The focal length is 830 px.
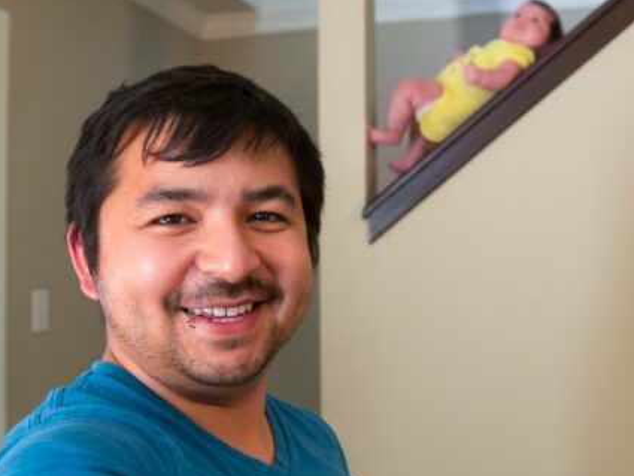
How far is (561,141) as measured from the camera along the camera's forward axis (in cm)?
202

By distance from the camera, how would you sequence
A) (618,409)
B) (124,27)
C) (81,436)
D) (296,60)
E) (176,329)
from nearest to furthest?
(81,436), (176,329), (618,409), (124,27), (296,60)

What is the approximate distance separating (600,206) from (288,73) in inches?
76.7

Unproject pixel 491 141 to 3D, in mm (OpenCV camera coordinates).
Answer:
(422, -235, 2043)

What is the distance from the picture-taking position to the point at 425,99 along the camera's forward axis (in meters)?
2.18

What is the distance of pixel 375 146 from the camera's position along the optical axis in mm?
2241

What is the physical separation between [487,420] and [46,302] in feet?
4.45

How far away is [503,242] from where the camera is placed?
6.72 feet

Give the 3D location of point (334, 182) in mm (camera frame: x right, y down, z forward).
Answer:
(46, -143, 2169)

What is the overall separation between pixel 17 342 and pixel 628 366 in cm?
164

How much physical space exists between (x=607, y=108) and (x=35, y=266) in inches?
65.0

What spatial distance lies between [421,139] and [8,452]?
171 cm

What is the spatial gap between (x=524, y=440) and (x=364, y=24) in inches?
44.2

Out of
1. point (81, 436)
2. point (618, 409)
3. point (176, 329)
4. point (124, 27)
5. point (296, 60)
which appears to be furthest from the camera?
point (296, 60)

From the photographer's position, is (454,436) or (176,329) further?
(454,436)

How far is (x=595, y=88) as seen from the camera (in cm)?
201

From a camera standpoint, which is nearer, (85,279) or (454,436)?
(85,279)

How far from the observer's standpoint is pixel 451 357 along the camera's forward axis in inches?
81.7

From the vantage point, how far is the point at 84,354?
2.73 meters

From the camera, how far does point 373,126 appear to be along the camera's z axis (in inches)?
87.4

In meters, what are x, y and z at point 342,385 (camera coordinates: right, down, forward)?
(0.06, 0.38, 2.14)

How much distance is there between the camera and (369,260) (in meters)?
2.13
